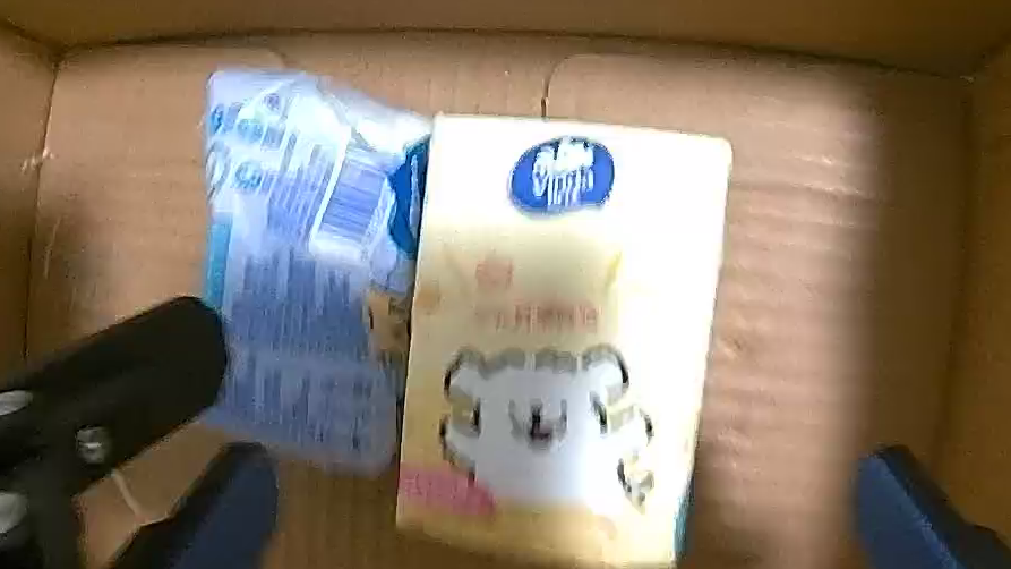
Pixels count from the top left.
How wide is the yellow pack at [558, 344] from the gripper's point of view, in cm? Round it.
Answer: 6 centimetres.
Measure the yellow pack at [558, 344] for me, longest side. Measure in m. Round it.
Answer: 0.09 metres.
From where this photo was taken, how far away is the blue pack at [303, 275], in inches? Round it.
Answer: 6 inches.
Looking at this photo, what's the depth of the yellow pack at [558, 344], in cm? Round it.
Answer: 14 centimetres.
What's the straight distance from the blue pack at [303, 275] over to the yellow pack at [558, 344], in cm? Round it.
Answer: 7 centimetres.
